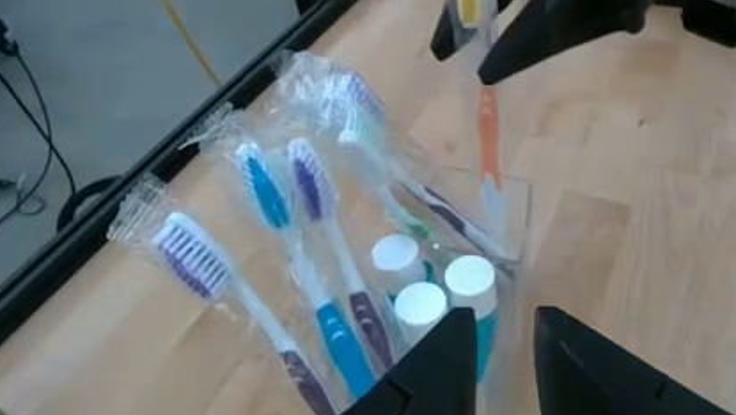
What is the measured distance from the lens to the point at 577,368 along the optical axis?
75 millimetres

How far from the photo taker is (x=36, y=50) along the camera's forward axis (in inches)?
104.64

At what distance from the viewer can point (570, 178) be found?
405mm

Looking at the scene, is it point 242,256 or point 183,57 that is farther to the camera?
point 183,57

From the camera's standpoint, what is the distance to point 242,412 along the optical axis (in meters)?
0.33

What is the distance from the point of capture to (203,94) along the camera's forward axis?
86.43 inches

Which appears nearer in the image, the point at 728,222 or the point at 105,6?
the point at 728,222

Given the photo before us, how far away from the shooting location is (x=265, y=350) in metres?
0.35

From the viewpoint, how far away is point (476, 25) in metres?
0.25

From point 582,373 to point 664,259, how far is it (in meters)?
0.31

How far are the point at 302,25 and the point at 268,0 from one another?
7.183ft

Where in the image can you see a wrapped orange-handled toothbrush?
(485,149)

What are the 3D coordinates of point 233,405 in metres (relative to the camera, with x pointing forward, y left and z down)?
(0.334, 0.075, 0.112)

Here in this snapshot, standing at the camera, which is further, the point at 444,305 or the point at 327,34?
the point at 327,34

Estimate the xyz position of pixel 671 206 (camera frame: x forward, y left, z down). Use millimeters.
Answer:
(368, -207, -1)

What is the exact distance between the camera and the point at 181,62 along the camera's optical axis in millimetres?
2390

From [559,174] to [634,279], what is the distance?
103mm

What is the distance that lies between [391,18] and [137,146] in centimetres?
164.3
